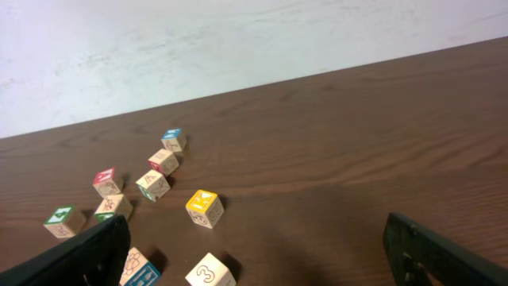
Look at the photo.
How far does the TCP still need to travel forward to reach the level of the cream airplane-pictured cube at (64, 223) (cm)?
18.6 centimeters
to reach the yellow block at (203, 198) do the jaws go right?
no
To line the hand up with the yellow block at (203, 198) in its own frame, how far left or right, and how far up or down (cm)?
left by 5.9 centimeters and down by 11.8 centimeters
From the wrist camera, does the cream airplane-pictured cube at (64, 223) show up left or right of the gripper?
left
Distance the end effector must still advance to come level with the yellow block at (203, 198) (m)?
0.180 meters
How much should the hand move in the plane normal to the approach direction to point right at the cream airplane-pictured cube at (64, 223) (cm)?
left by 24.6 centimeters and down by 16.5 centimeters
